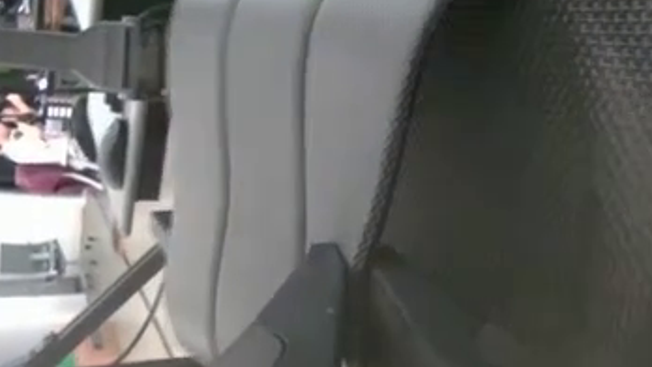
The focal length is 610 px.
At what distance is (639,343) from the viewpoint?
3.80 inches

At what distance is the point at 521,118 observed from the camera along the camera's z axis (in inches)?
4.16

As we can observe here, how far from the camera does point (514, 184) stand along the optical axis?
0.109 m

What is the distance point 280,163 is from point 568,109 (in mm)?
53

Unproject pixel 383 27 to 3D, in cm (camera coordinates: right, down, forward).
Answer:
(0.9, -2.5, 9.8)

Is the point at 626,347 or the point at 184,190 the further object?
the point at 184,190

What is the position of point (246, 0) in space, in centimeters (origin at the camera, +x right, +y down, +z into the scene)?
(-1.7, -3.8, 12.6)

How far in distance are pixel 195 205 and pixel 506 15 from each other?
0.082 meters

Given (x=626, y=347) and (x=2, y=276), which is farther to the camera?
(x=2, y=276)

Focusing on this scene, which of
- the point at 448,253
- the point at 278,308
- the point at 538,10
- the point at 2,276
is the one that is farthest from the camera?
the point at 2,276

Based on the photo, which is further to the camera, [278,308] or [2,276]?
[2,276]

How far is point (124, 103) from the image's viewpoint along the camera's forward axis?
101.3cm

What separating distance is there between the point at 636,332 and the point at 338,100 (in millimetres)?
60

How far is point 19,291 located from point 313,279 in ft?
21.131

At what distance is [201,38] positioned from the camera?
0.454 ft

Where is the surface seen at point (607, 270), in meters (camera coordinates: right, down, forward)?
(0.045, 0.014, 0.099)

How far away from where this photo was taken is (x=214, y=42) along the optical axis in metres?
0.134

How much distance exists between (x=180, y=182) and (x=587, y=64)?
0.097 meters

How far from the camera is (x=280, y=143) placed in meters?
0.119

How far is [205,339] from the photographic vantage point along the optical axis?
0.148 m

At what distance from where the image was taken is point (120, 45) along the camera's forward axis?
58.5 centimetres

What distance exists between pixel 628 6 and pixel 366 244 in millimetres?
53

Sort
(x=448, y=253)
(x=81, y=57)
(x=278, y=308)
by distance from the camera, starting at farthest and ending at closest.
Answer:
(x=81, y=57), (x=448, y=253), (x=278, y=308)
